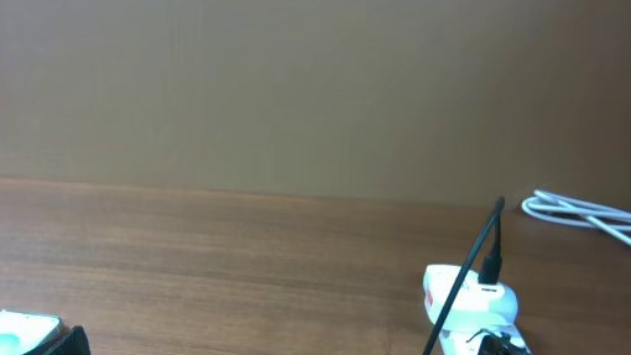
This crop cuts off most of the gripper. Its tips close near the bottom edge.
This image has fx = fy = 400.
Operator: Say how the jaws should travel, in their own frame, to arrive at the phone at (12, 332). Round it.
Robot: The gripper should go 9 in to the left, 7 in down and 8 in forward.
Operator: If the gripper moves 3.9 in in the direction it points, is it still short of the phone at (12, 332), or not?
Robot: Yes
